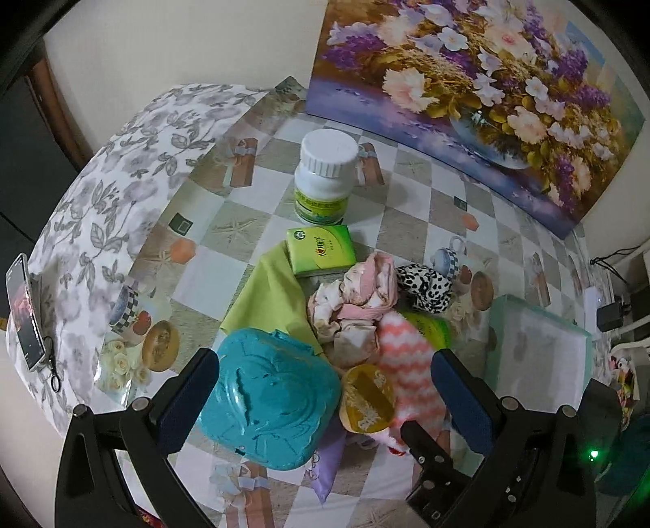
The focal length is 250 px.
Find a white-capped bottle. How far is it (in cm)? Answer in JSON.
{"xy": [326, 171], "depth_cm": 19.3}
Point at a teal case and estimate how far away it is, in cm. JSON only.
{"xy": [271, 404], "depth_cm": 13.1}
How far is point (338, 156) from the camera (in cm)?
18.8
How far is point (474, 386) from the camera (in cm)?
7.6
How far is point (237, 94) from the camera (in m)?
0.371
